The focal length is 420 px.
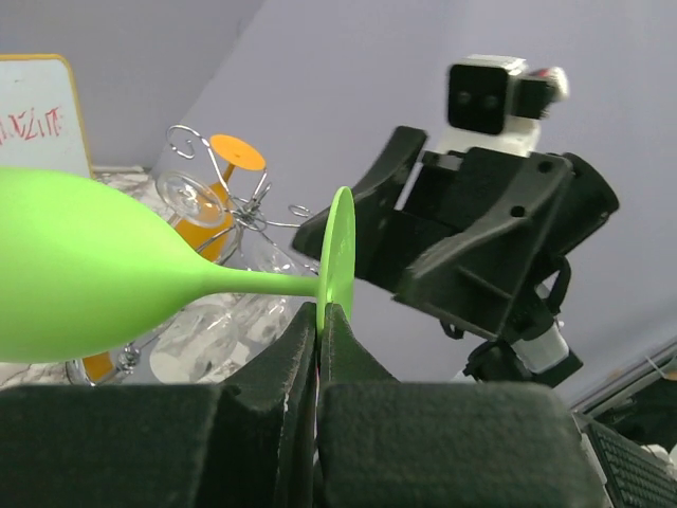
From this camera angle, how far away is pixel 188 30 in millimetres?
791

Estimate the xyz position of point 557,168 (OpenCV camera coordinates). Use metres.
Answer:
(0.109, -0.045, 0.207)

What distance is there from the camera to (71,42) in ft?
2.121

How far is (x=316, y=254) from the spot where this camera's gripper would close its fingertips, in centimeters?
6.0

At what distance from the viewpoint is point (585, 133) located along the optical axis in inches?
28.00

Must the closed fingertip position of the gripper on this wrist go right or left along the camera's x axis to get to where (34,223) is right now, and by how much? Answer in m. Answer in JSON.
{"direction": "left", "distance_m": 0.089}

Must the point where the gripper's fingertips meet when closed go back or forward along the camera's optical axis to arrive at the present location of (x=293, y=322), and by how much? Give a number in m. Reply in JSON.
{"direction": "back", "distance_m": 0.026}

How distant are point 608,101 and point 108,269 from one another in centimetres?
81.2

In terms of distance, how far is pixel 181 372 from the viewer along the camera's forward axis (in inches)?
18.05

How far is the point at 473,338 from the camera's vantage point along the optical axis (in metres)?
0.857

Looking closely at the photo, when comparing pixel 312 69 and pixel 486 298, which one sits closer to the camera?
pixel 486 298

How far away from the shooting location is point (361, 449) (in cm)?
3.1

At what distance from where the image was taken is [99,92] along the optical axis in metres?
0.759

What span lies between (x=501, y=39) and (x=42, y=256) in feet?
2.649

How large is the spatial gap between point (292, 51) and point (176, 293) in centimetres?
85.2

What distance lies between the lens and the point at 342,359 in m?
0.093

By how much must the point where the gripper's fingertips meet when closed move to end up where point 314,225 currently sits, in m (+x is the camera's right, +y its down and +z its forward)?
(-0.006, -0.035, 0.050)

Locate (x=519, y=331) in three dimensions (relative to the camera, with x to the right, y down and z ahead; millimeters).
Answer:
(146, 59, 338)

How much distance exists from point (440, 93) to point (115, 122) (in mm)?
657

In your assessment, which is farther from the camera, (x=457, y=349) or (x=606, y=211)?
(x=457, y=349)

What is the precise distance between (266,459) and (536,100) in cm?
25.3

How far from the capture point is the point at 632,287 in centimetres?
73.5

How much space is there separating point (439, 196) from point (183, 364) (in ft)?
1.132

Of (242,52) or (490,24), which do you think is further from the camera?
(242,52)

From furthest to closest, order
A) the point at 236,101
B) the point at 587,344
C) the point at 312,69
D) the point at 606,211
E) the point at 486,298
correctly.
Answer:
the point at 236,101
the point at 312,69
the point at 587,344
the point at 606,211
the point at 486,298

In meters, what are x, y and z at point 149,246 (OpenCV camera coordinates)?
(-0.067, -0.005, 0.144)

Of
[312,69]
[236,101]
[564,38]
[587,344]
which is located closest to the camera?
[564,38]
